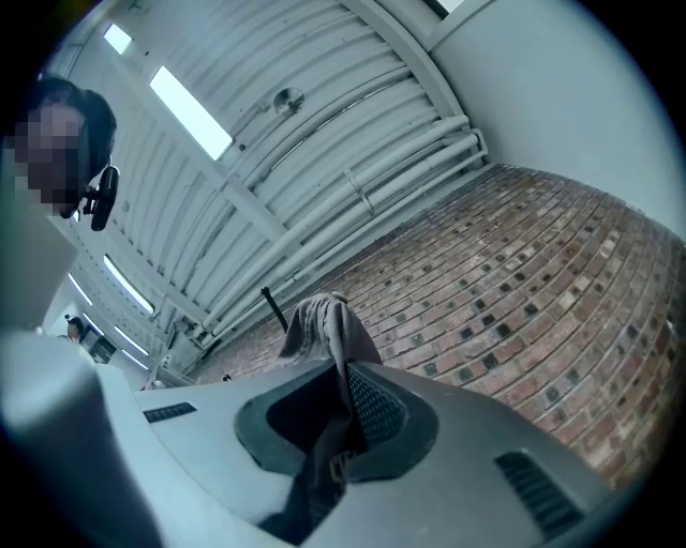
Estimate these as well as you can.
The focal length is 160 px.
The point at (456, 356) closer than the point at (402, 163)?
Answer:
Yes
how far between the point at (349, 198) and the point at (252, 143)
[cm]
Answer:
95.6 cm
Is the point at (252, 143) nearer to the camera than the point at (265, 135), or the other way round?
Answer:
The point at (265, 135)
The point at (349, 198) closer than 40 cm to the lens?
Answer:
No
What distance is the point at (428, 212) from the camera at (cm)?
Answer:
104.1 cm
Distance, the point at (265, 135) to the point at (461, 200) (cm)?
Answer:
140.1 cm
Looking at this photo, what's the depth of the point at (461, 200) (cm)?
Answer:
88.4 cm
